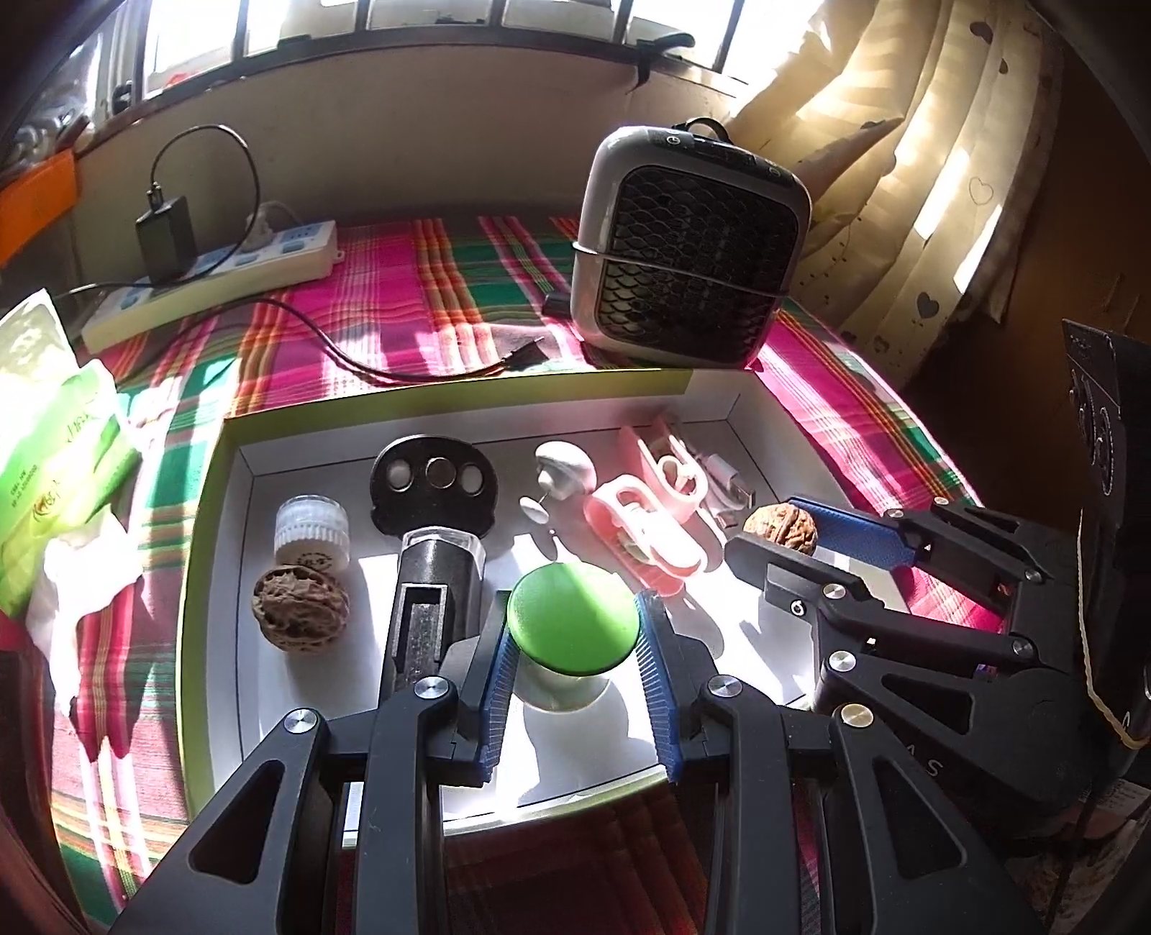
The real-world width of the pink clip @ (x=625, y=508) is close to 27mm.
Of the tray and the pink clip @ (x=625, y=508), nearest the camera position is the tray.
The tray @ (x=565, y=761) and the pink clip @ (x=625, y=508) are 90mm apart.
